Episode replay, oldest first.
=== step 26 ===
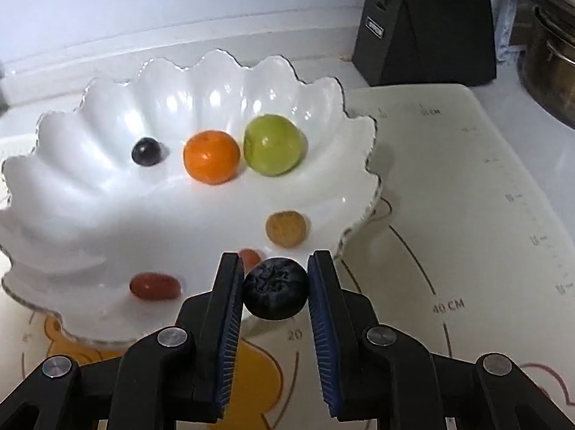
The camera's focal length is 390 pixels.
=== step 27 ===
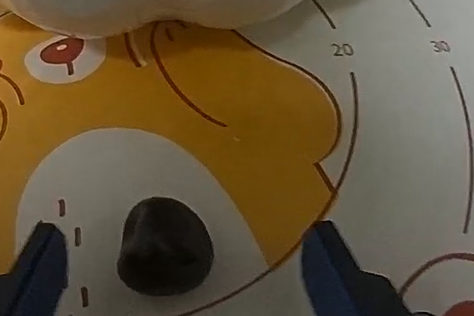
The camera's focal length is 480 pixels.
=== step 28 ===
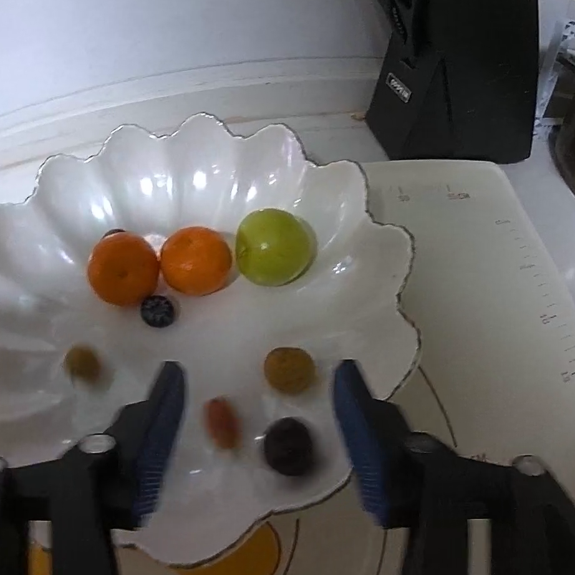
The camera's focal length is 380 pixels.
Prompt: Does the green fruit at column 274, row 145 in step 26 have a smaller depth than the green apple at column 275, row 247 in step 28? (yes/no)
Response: no

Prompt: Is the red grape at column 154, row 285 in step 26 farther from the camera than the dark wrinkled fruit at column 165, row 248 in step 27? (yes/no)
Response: yes

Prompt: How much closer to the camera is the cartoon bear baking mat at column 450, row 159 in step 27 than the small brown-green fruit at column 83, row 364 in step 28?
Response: 60 mm

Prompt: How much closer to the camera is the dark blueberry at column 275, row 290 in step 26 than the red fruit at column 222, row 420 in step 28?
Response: 77 mm

